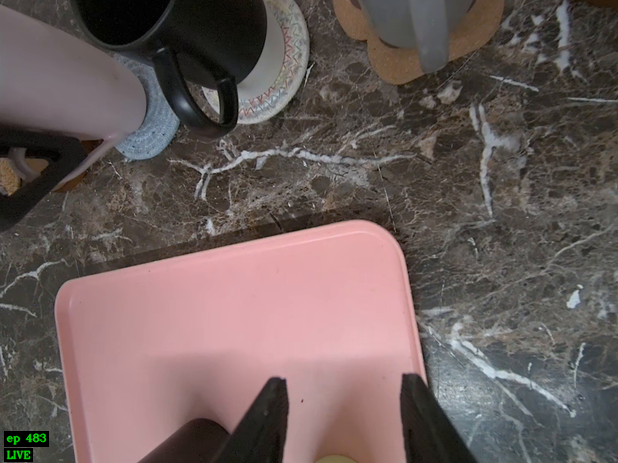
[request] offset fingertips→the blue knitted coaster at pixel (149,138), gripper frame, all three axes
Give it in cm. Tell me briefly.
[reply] Looks like 18.2cm left, 2.9cm up and 22.4cm forward.
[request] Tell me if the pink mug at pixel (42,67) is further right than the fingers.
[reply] no
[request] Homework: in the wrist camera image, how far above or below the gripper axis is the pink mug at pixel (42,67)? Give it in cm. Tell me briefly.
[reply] Estimate: 8.6cm up.
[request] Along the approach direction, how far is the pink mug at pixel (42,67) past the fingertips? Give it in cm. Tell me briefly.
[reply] Estimated 15.6cm.
